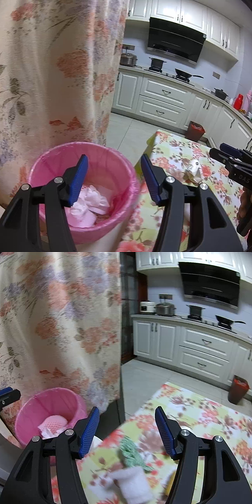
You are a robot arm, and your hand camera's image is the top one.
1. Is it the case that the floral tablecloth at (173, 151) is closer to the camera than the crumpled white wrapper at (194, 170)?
no
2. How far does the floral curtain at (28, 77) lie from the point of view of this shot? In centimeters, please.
roughly 14.5 centimeters
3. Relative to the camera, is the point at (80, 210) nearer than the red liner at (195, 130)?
yes
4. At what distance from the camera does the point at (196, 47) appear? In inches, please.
roughly 52.9 inches
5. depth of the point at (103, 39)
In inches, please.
roughly 12.2 inches
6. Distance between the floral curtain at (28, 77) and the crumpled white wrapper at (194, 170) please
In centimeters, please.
roughly 50.1 centimeters
